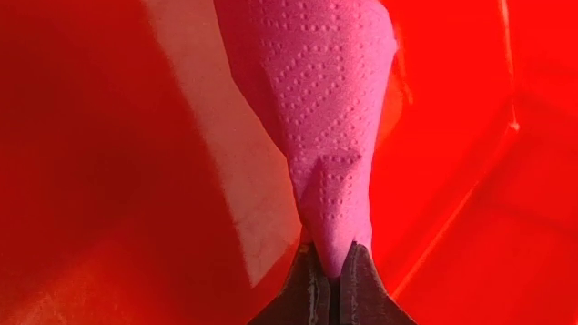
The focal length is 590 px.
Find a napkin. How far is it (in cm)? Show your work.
Location: (308, 35)
Endpoints: (235, 80), (385, 9)
Span in pixels = √((385 − 235)² + (80 − 9)²) = 166 px
Actual span ≈ 3.1 cm
Distance from the camera = focal length × actual span / span in pixels = 590 × 3.1 / 166 = 11.0 cm
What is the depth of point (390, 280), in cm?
27.1
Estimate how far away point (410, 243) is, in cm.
27.7
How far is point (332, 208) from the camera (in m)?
0.115
